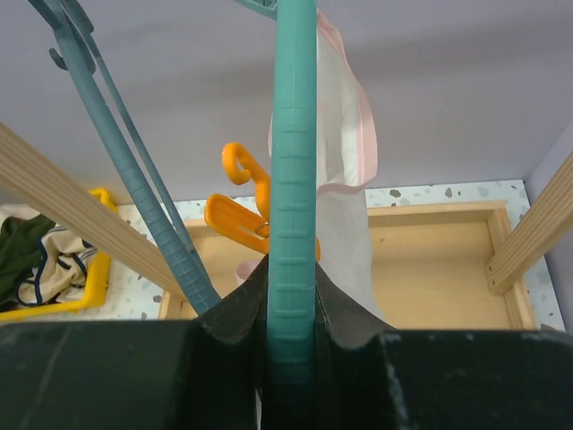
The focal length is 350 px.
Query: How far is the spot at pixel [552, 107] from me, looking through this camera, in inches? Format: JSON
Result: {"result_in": 18.7}
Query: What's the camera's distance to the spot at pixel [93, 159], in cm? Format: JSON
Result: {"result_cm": 64.7}
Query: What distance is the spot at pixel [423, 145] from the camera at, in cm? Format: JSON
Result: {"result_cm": 56.0}
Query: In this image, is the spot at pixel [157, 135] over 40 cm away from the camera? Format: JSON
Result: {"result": true}
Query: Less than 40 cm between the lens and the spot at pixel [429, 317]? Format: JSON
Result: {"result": false}
